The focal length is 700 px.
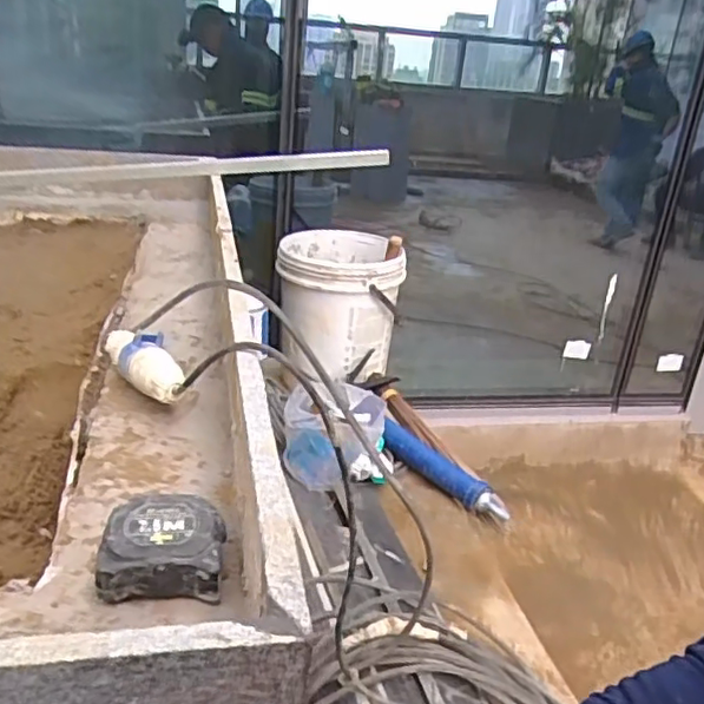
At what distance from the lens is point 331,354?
167.2 cm

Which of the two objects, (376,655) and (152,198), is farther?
(152,198)

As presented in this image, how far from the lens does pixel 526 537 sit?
7.659 feet

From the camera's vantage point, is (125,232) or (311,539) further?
(125,232)

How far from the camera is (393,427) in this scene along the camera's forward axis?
1.460 metres

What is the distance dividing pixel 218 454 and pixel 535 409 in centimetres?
207.4

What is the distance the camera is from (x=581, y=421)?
2.653 meters

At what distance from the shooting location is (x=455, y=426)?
2524 millimetres

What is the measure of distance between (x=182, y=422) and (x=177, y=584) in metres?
0.264

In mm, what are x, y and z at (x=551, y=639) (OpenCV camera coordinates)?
(527, 763, 1838)

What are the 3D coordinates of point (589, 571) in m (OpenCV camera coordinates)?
(0.758, 0.704, 2.233)

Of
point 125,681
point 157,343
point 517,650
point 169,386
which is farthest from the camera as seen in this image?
point 517,650

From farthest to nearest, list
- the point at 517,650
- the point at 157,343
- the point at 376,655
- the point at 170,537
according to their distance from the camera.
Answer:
1. the point at 517,650
2. the point at 376,655
3. the point at 157,343
4. the point at 170,537

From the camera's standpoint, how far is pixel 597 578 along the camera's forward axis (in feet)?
7.203

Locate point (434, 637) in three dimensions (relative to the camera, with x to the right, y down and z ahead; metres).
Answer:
(0.107, 0.370, 0.897)

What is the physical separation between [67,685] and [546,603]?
6.369 feet

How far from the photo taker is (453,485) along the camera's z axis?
4.441 feet

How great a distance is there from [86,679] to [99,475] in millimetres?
324

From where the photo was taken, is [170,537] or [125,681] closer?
[125,681]

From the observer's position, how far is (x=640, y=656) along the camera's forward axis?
1769mm

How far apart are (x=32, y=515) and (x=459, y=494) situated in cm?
79.8

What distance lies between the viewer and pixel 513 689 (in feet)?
2.864

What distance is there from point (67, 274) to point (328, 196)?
130.6cm
